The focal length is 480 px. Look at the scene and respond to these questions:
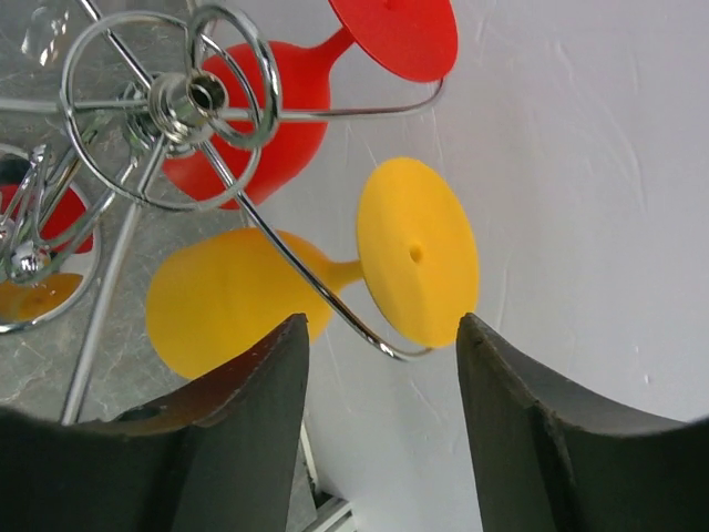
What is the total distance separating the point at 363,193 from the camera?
0.559 feet

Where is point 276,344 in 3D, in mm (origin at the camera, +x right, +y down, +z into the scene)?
(-18, 18, 114)

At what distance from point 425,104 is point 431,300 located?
239mm

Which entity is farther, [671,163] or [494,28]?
[494,28]

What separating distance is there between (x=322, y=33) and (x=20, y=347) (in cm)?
36.6

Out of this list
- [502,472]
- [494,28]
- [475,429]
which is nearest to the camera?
[502,472]

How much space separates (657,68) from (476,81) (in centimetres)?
12.2

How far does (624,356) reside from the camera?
0.32 m

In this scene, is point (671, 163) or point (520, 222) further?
point (520, 222)

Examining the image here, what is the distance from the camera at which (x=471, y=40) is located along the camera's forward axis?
1.149 ft

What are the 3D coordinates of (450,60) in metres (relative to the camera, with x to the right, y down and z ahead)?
(0.042, -0.088, 0.203)

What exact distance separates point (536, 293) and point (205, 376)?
310mm

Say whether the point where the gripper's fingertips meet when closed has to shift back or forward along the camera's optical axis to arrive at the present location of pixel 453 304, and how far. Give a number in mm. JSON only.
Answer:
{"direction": "forward", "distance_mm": 45}

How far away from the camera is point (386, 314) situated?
16.7cm

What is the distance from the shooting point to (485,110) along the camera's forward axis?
0.35 m

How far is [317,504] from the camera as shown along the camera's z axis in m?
0.58

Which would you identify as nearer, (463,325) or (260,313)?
(463,325)

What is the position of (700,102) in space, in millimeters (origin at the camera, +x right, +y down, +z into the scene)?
(200, -95, 261)

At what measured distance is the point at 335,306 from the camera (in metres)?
0.17

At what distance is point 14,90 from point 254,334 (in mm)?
318

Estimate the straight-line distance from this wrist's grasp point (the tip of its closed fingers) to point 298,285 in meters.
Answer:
0.09

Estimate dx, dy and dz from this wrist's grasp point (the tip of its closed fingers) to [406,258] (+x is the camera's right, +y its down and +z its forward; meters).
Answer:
(0.011, -0.020, 0.032)

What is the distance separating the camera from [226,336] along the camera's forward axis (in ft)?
0.80

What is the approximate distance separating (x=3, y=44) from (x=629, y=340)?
0.52 meters

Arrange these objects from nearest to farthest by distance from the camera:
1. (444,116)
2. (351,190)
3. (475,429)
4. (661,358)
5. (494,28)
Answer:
(475,429)
(661,358)
(494,28)
(444,116)
(351,190)

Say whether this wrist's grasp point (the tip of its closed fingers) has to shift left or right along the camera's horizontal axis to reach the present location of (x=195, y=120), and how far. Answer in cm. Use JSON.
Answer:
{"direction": "left", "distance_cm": 5.1}

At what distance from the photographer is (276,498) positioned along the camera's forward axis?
0.10m
